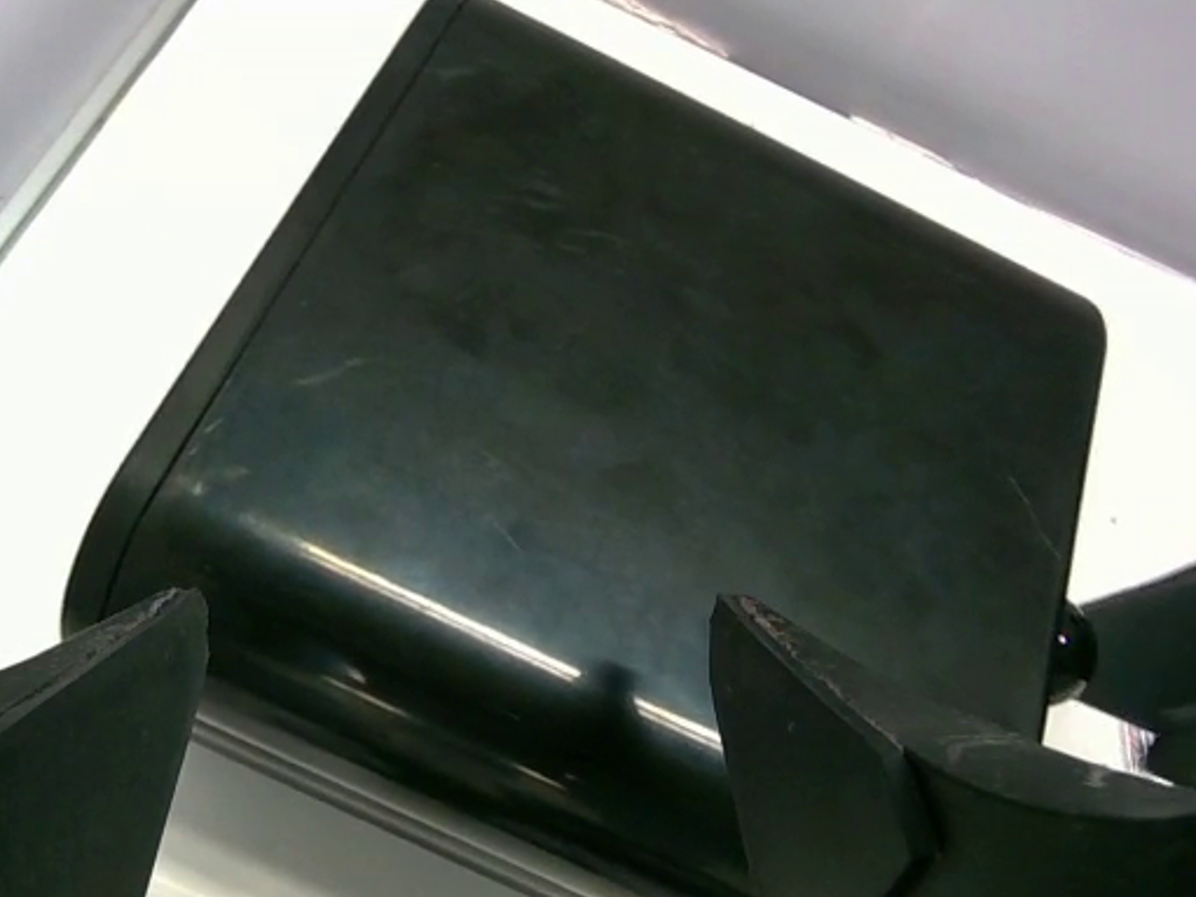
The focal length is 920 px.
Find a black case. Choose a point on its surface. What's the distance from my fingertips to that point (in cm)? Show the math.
Where the fingertips would meet: pixel (452, 613), depth: about 14.9 cm
Black case: pixel (574, 361), depth: about 19.4 cm
Ahead = object depth - fingertip depth = 19.4 - 14.9 = 4.5 cm
Right of the fingertips: about 2.4 cm
Down from the fingertips: about -4.8 cm
Distance = sqrt(ahead^2 + right^2 + down^2) = sqrt(4.5^2 + 2.4^2 + (-4.8)^2) = 7.0 cm
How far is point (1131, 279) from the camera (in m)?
0.50
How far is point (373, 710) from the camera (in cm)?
17.2
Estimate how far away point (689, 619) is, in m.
0.18
